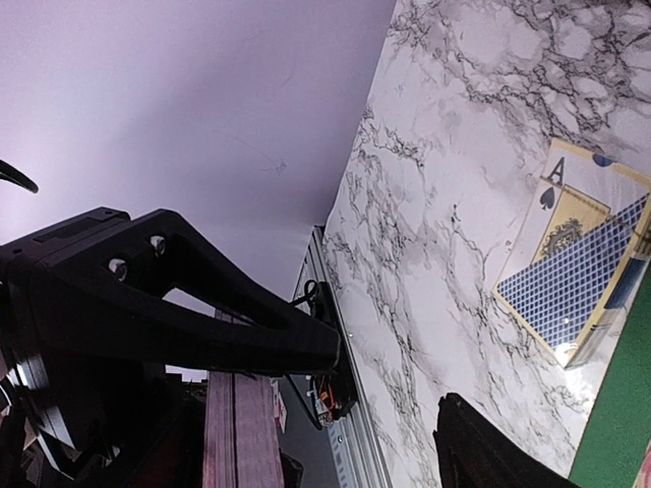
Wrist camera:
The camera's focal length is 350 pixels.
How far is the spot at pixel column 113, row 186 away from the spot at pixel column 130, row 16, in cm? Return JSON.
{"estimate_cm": 26.8}
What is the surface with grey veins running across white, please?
It is a marble-patterned tabletop.
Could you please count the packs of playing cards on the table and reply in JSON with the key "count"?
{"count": 1}
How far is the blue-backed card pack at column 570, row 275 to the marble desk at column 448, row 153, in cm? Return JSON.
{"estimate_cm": 15.8}
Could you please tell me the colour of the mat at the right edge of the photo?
The mat is green.
